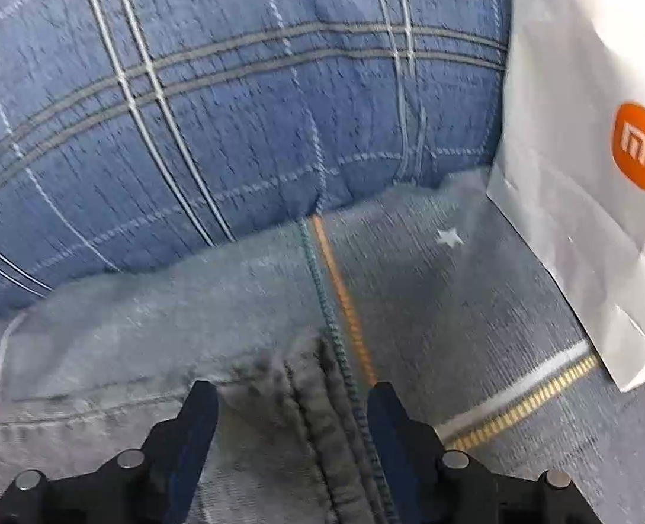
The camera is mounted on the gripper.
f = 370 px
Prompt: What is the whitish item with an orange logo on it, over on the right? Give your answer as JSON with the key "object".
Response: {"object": "paper bag"}

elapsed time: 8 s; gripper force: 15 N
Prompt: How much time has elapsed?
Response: 8 seconds

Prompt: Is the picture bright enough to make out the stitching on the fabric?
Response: Yes, the lighting is even and bright enough to see the stitching clearly.

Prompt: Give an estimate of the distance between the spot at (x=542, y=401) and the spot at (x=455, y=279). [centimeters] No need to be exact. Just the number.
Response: 9

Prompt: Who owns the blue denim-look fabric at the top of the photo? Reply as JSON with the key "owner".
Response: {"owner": "can't tell from the photo"}

